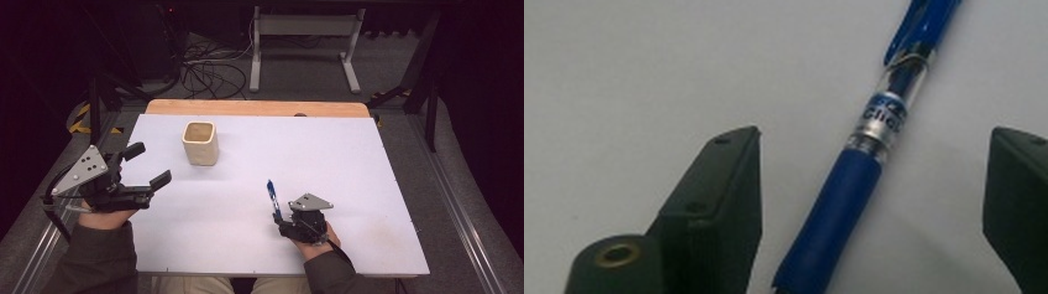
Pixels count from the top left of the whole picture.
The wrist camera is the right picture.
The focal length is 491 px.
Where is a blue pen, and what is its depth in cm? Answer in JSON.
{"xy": [855, 185], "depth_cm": 11.9}
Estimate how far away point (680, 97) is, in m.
0.149
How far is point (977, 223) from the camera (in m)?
0.120
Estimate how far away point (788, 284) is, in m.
0.107
